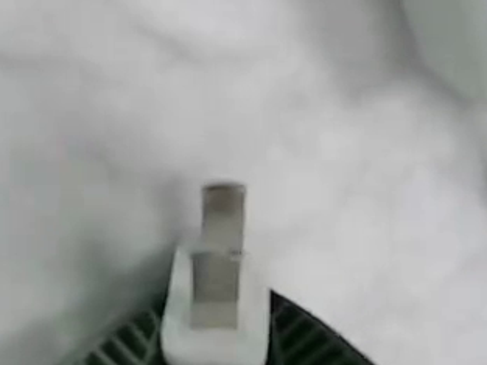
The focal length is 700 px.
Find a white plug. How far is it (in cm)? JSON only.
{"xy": [213, 331], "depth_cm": 10.1}
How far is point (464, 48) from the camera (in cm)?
9.0
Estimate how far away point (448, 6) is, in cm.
8.7
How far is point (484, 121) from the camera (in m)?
0.120
